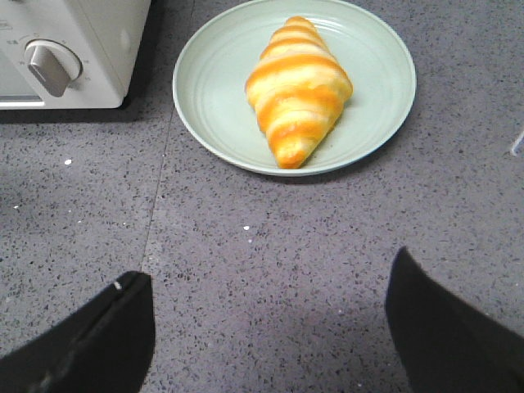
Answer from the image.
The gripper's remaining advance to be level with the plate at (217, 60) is 29 centimeters.
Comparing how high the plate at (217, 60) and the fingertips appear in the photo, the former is higher.
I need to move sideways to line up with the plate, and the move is 4 centimeters left.
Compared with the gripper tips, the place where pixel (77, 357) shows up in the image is lower.
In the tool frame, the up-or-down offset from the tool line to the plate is 5 centimeters up.
